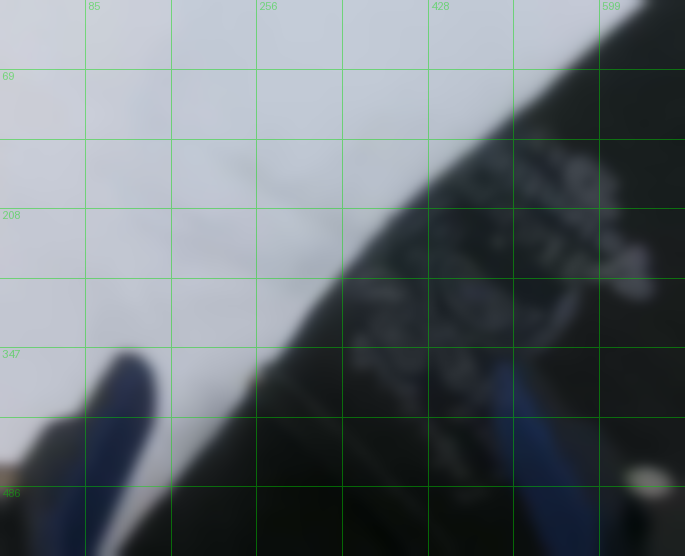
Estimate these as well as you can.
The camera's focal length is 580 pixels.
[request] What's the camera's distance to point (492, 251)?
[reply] 13.6 cm
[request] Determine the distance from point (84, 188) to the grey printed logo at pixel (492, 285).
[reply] 10.8 cm
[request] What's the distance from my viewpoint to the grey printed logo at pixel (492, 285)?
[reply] 13.4 cm
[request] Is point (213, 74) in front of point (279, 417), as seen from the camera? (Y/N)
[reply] N
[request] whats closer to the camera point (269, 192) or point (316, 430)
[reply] point (316, 430)
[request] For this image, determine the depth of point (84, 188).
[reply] 14.7 cm
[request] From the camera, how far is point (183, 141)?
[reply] 15.1 cm
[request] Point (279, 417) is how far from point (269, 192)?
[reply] 5.7 cm
